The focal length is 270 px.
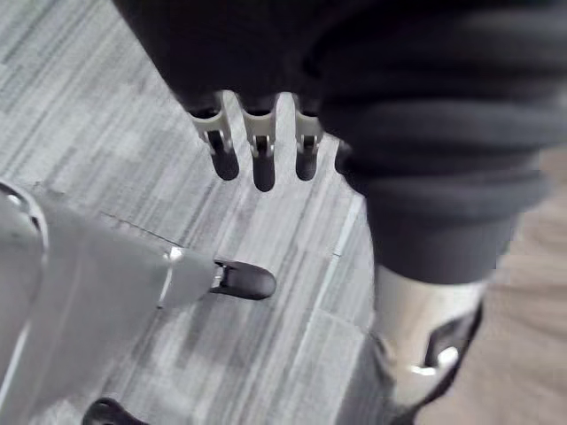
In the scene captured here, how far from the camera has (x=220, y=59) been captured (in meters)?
0.071

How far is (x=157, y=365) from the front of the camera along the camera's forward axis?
50.8 cm

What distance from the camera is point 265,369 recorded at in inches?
21.16

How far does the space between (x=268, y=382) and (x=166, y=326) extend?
0.231 meters

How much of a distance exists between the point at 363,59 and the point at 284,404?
0.627m

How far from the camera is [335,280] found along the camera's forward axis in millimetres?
590

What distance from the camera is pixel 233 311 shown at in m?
0.544

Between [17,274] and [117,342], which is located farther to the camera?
[117,342]

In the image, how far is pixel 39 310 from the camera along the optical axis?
12.2 centimetres

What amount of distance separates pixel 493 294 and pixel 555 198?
164 millimetres

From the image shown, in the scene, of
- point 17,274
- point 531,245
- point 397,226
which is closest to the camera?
point 397,226

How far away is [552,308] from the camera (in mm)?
329

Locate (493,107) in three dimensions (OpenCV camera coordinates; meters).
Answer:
(0.036, -0.020, 0.048)

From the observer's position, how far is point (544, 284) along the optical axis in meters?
0.347

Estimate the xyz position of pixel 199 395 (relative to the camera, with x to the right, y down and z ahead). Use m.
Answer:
(-0.176, 0.338, 0.512)

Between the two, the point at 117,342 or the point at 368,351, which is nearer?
the point at 117,342

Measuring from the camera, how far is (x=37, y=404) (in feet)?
0.452

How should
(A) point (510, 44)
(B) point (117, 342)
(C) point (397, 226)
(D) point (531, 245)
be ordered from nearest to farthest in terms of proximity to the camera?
(A) point (510, 44), (C) point (397, 226), (B) point (117, 342), (D) point (531, 245)

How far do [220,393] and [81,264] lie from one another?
48.8cm

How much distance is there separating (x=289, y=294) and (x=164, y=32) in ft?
1.786

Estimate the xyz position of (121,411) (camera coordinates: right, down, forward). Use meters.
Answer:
(-0.313, 0.353, 0.488)

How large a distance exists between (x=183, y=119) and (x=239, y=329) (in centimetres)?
46.6

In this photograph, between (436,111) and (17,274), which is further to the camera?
(17,274)
